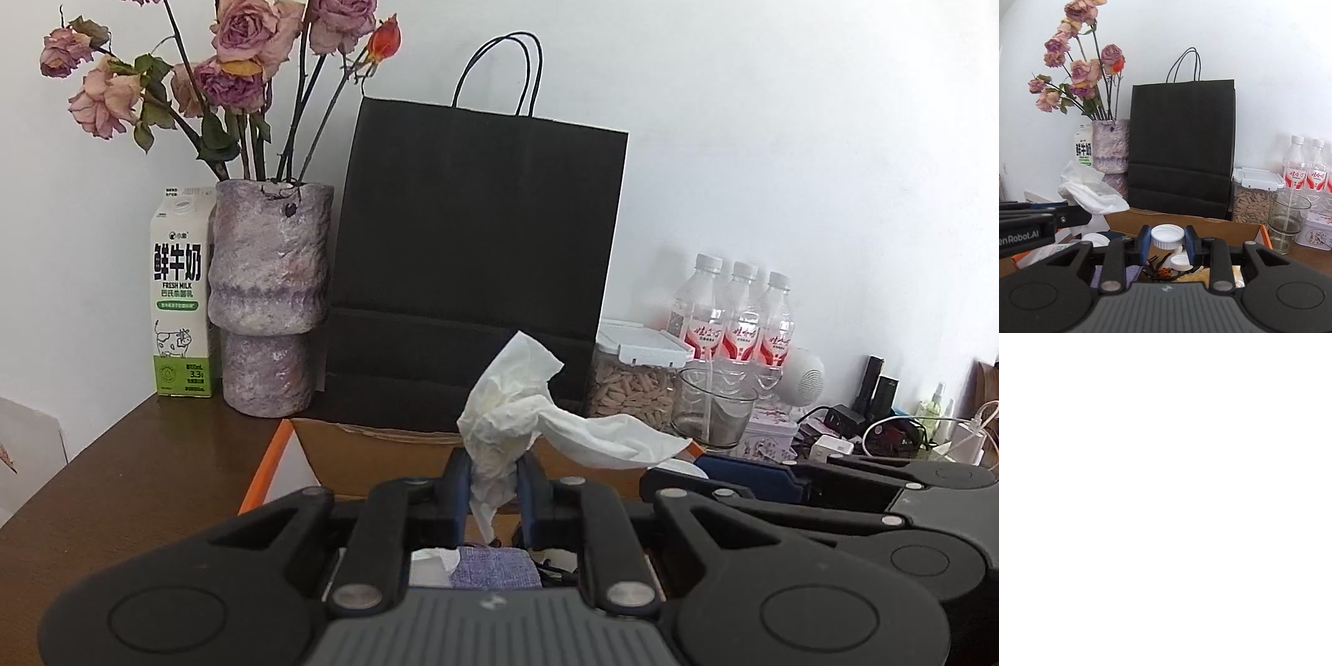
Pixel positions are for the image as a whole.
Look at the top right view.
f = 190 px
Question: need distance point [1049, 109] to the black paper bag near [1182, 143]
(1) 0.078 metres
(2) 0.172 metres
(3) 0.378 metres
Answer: 3

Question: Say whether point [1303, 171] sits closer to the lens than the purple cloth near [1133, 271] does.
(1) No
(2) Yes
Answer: 1

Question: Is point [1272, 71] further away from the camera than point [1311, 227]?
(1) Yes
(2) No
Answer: 1

